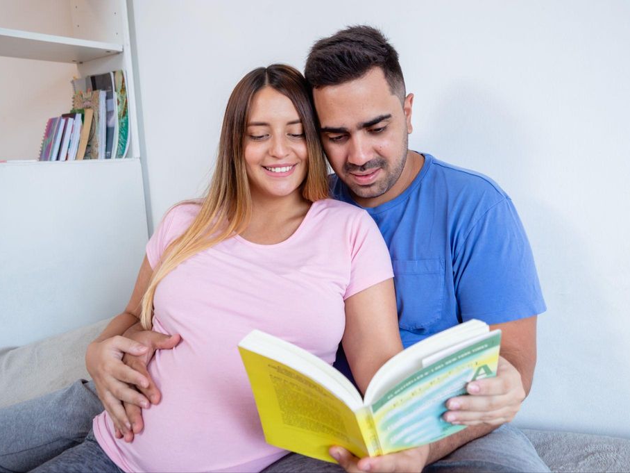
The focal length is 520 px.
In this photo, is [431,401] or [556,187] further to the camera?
[556,187]

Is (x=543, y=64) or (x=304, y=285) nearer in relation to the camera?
(x=304, y=285)

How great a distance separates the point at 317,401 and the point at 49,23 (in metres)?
2.42

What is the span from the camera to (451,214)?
1.06m

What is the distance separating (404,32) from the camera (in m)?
1.35

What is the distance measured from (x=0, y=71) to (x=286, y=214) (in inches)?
80.5

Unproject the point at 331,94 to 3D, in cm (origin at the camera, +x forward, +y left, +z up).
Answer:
(106, -3, 29)

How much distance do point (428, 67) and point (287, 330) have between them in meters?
0.79

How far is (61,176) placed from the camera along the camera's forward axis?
171 cm

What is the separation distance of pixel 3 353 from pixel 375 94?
4.55 ft

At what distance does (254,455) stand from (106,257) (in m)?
1.21

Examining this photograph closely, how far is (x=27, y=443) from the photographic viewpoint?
108 cm

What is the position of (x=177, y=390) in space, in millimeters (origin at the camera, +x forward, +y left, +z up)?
(938, 250, -281)

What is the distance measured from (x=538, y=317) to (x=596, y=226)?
0.27m

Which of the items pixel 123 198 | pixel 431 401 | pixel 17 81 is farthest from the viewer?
pixel 17 81

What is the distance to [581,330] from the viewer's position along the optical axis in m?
1.27

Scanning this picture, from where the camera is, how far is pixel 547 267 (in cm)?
128

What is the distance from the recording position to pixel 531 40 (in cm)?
120

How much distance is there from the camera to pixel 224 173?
3.82ft

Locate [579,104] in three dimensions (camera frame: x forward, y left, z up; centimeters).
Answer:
(118, -60, 30)

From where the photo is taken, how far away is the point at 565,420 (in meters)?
1.33

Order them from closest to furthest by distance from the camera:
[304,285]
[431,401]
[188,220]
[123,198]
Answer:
[431,401] < [304,285] < [188,220] < [123,198]

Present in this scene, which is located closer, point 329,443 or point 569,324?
point 329,443
